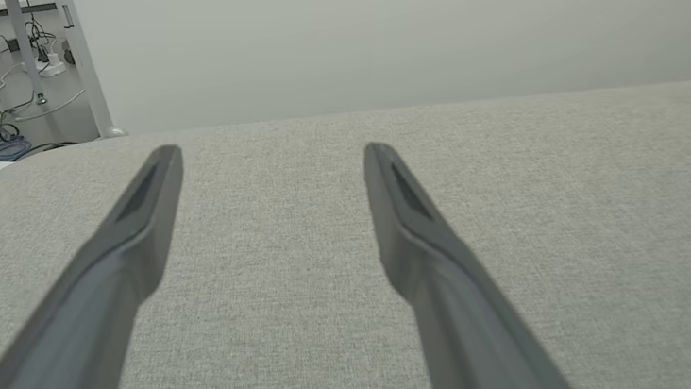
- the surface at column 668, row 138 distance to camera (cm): 40
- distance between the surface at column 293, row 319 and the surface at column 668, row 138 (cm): 33
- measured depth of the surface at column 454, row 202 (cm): 34
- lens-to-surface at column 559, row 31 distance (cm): 68
